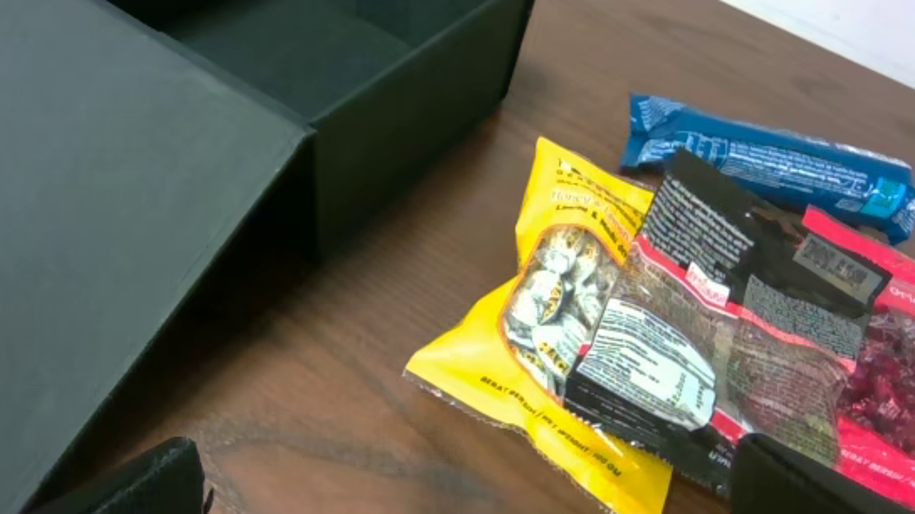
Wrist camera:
> Someone named the side of the yellow packet at pixel x=499, y=360 that the small blue packet at pixel x=796, y=168 is on and got it right. Which side did they name, left or right?
right
> If the small blue packet at pixel x=796, y=168 and the yellow packet at pixel x=499, y=360 traded places, would the yellow packet at pixel x=499, y=360 end up to the left or right of the small blue packet at pixel x=796, y=168?
right
